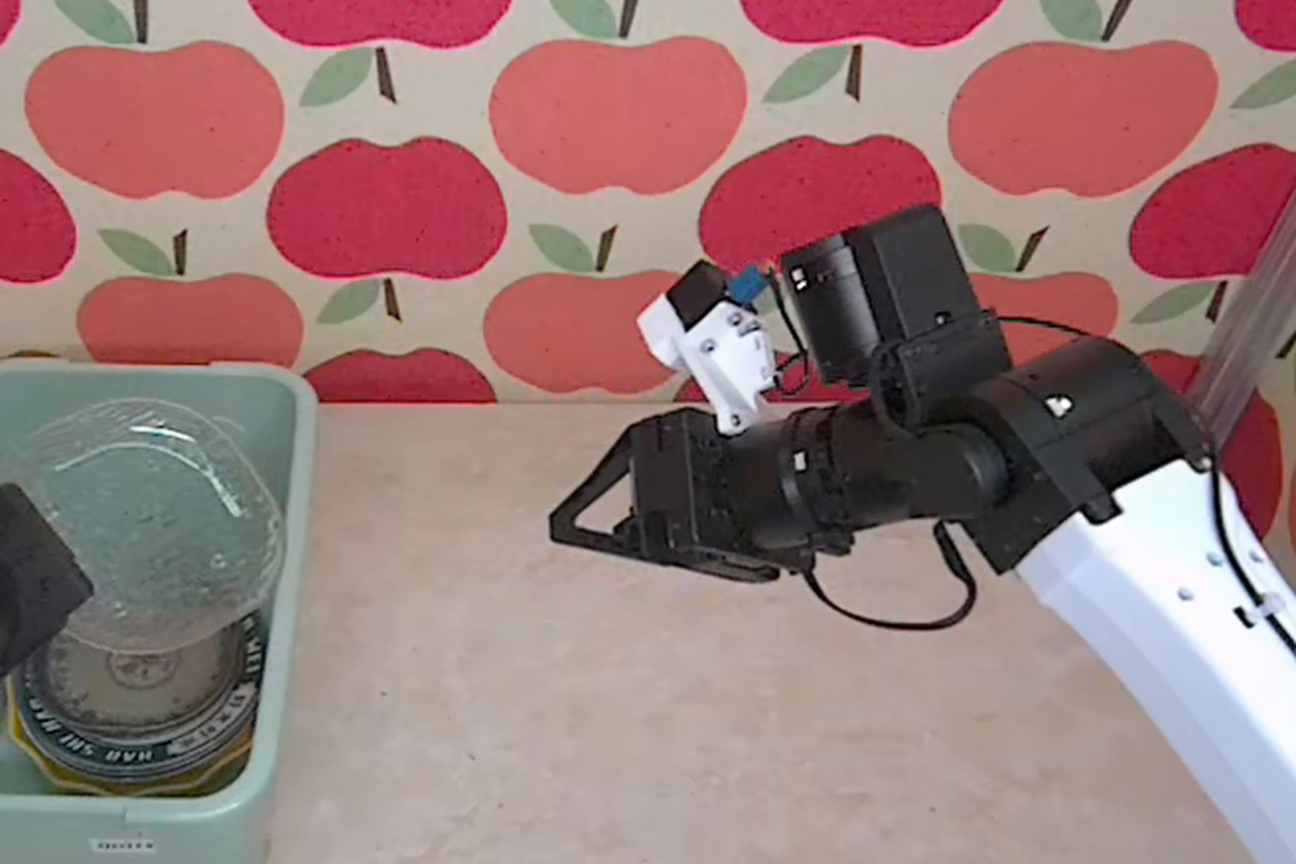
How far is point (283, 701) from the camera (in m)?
0.83
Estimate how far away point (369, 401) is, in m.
1.26
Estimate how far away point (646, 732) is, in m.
1.04
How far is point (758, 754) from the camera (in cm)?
103.1
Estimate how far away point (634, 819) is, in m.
1.00
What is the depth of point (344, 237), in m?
1.14
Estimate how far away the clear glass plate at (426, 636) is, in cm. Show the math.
Opposite edges: (366, 576), (487, 697)
True span ≈ 13.8 cm
Span in the image = √((487 − 366)² + (697 − 576)²) = 171 px
Focal length ≈ 1440 px
Distance = focal length × true span ÷ span in the image = 1440 × 13.8 ÷ 171 = 116.2 cm
